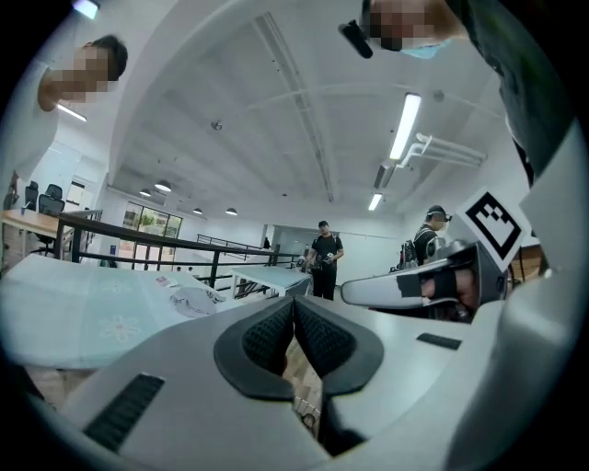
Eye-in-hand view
Find out if the point at (358, 155) is farther than 5.5 metres from the camera
(A) No (B) Yes
Answer: (A)
which one is more distant the point at (228, 136) or the point at (399, 304)
(A) the point at (399, 304) (B) the point at (228, 136)
Answer: (B)
Where along the depth axis is the point at (364, 302), counting from the camera? (in metres) No need to be exact.
Answer: 0.1 metres
I wonder if the point at (221, 118) is further away from the camera than the point at (198, 246).
(A) No (B) Yes
Answer: (B)
Camera distance of the point at (358, 191)?
(A) 0.5 metres (B) 1.1 metres (C) 4.5 metres (D) 2.2 metres
Answer: (C)
